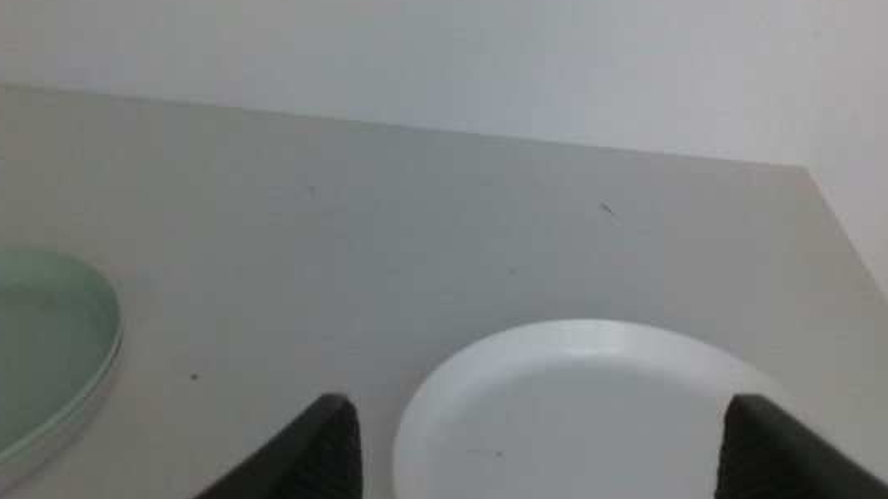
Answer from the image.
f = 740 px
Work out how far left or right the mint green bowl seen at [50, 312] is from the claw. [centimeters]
24.8 centimeters left.
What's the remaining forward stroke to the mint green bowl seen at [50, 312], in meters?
Approx. 0.257 meters.
